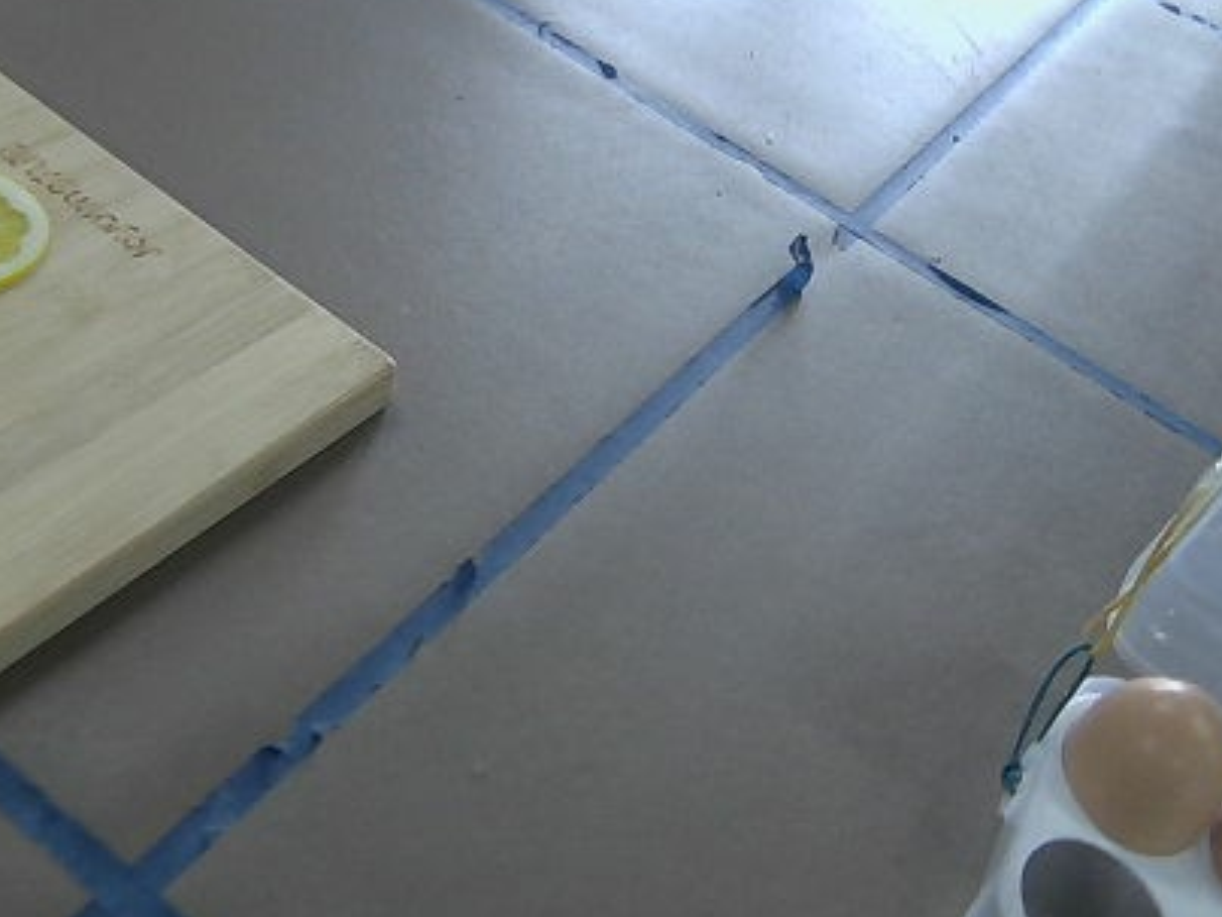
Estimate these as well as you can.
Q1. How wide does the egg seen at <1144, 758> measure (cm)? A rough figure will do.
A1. 5cm

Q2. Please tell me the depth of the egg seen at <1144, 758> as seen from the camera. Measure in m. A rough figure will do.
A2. 0.37m

